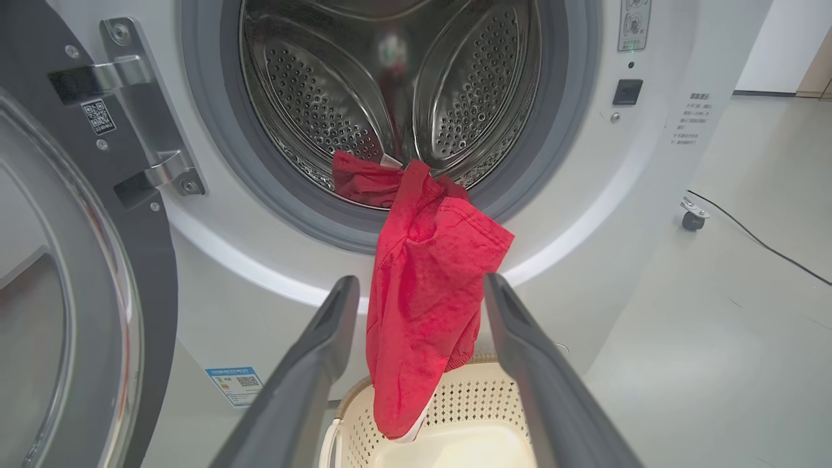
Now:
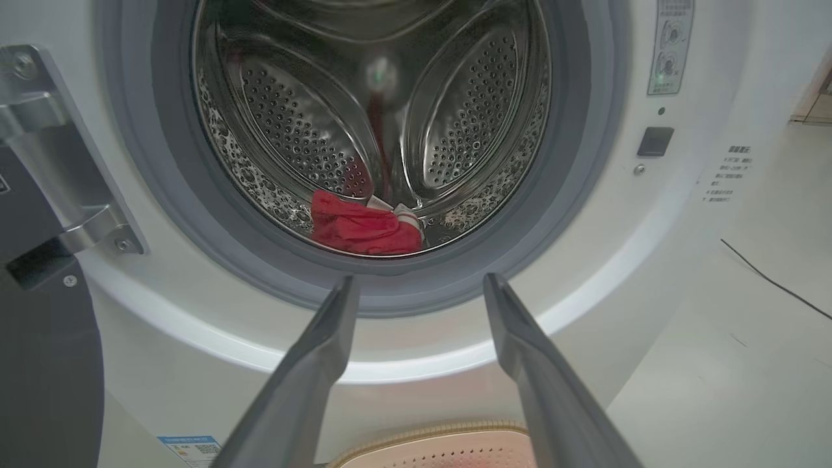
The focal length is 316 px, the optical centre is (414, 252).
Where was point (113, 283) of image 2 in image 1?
[180, 221]
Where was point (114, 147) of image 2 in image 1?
[185, 103]
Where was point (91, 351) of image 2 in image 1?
[171, 267]
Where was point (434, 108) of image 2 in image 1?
[441, 82]
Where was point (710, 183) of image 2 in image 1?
[676, 127]
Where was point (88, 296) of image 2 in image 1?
[167, 222]
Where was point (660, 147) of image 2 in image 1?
[632, 97]
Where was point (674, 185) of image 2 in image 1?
[646, 131]
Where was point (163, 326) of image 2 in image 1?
[219, 259]
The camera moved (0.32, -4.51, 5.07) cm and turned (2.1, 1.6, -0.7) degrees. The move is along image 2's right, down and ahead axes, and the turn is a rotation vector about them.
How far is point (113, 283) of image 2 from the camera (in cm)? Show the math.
Match in image 1: (180, 221)
Lens distortion: too large to triangulate
Estimated depth ~ 23.1 cm
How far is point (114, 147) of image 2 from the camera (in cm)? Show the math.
Match in image 1: (185, 103)
Lens distortion: too large to triangulate
Estimated depth ~ 18.9 cm
